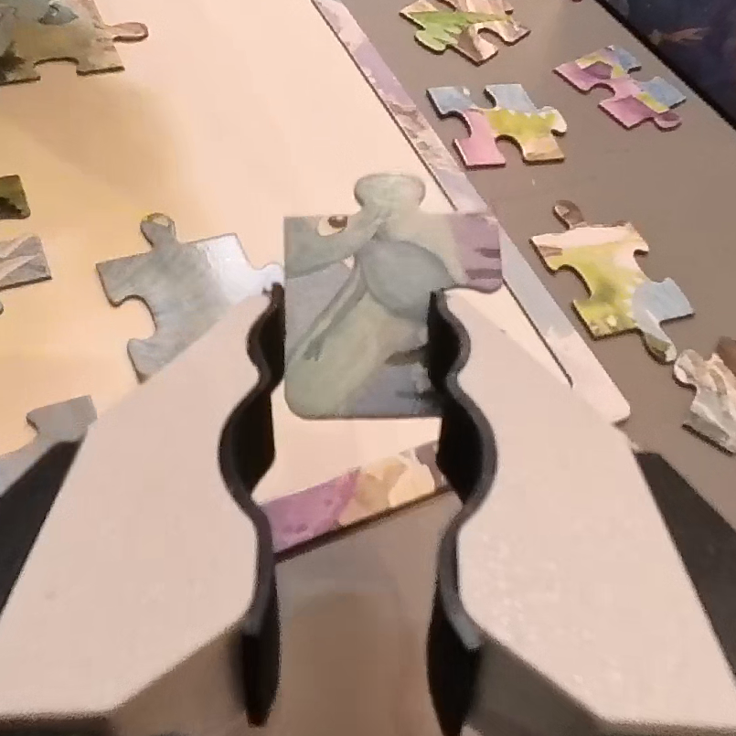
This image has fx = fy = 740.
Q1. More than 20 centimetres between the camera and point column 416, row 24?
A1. Yes.

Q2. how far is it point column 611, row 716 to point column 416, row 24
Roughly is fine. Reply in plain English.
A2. Taking depth into account, point column 611, row 716 and point column 416, row 24 are 33 centimetres apart.

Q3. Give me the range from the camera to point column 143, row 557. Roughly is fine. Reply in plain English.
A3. In camera coordinates, point column 143, row 557 has a depth of 8 centimetres.

